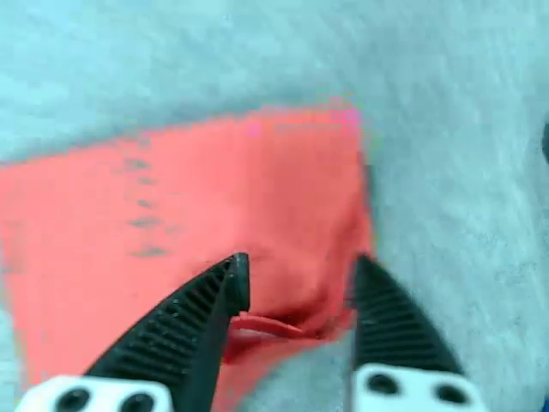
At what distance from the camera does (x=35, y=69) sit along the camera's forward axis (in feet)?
0.63

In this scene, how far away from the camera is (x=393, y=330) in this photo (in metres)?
0.10

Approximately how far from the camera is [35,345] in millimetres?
201

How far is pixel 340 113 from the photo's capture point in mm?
207

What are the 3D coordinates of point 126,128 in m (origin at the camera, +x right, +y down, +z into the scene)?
(-0.070, -0.037, 0.199)

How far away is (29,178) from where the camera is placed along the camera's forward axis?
0.645 feet

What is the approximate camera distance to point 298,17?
199 mm

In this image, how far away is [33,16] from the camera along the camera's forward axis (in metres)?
0.19

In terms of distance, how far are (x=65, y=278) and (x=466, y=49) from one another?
244 millimetres

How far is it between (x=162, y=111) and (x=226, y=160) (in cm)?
4.1

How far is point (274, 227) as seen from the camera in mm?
208

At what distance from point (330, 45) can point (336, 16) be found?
0.01 m

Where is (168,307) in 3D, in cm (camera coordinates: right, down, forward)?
(-2.5, 2.7, 10.1)

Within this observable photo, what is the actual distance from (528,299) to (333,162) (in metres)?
0.14

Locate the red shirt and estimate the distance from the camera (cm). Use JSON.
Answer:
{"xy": [205, 189], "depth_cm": 20.5}
